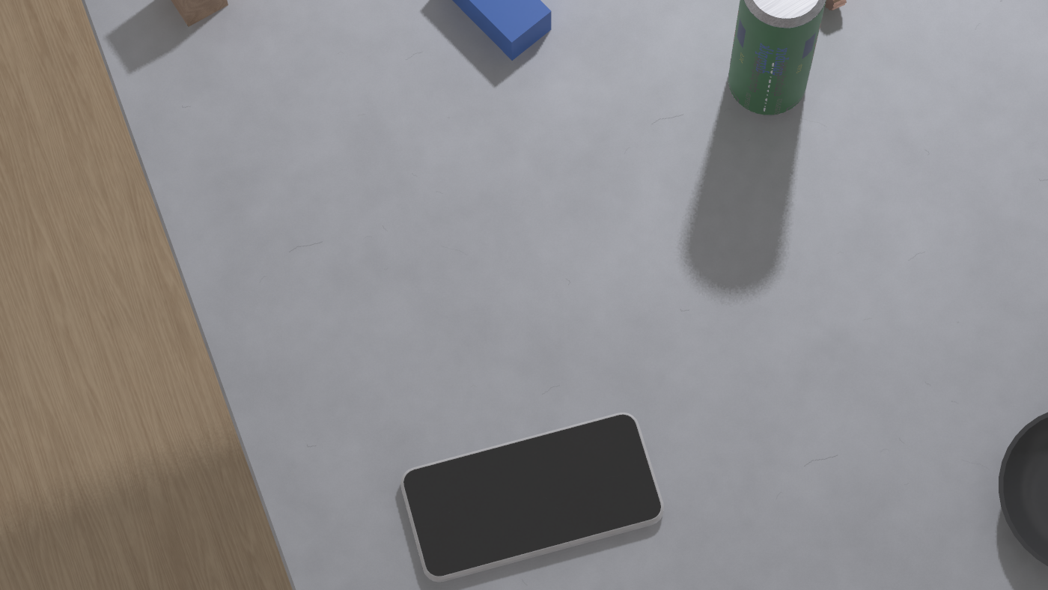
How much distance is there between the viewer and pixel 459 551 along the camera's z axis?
1.523m

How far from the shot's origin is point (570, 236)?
1610 mm

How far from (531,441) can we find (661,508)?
0.093 metres

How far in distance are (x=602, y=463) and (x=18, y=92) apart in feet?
3.821

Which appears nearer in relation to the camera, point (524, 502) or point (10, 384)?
point (524, 502)

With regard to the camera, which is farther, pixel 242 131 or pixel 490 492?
pixel 242 131

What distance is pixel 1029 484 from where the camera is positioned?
1539 mm

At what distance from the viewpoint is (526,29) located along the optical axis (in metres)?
1.636

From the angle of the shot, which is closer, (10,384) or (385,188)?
(385,188)

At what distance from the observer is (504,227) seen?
1.612m

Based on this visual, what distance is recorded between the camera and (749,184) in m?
1.622

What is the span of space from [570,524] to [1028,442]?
11.54 inches

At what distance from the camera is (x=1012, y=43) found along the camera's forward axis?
1.659 m

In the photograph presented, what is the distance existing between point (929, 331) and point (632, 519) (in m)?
0.233

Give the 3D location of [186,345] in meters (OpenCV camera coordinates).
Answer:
(-0.333, 0.050, 2.407)

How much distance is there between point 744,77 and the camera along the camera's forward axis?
1.601 metres

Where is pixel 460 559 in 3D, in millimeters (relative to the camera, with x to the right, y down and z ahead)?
(-39, 165, 1521)
